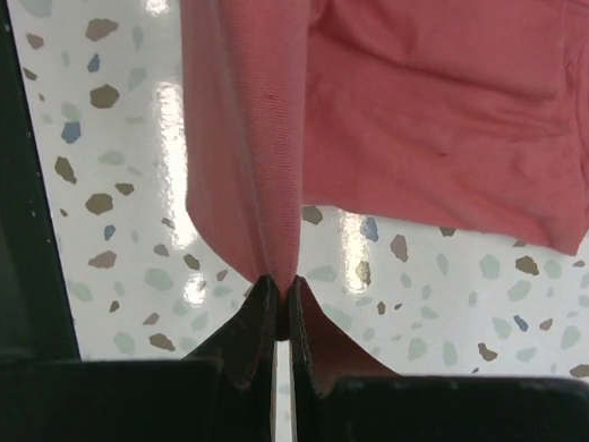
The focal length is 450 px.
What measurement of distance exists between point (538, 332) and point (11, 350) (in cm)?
39.6

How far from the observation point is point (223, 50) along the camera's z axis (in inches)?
4.72

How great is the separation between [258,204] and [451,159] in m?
0.213

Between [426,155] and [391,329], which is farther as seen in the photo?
[391,329]

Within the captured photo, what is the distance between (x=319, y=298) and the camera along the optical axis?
0.324m

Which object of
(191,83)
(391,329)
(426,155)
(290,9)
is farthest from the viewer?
(391,329)

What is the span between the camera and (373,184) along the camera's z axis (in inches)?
11.99

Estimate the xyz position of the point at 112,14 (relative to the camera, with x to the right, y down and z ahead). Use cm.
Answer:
(-11.2, -12.7, 27.4)

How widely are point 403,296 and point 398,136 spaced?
0.115m

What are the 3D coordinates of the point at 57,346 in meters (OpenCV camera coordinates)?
(-0.176, 0.093, 0.322)

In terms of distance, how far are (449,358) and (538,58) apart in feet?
0.723

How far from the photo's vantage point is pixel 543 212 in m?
0.316

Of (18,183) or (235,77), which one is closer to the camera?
(235,77)

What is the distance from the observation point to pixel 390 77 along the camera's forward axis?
0.290m

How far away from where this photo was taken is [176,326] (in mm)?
325

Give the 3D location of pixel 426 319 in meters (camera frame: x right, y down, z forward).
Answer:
(0.098, 0.073, 0.332)

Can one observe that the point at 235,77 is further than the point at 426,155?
No

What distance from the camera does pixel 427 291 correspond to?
32.7cm

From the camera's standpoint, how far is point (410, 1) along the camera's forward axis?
27.9 cm

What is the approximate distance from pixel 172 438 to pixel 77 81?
0.302 metres

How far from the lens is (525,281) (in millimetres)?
328

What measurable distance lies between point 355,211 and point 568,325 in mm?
191

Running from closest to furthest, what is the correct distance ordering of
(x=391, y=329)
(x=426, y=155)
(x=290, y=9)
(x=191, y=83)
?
1. (x=290, y=9)
2. (x=191, y=83)
3. (x=426, y=155)
4. (x=391, y=329)
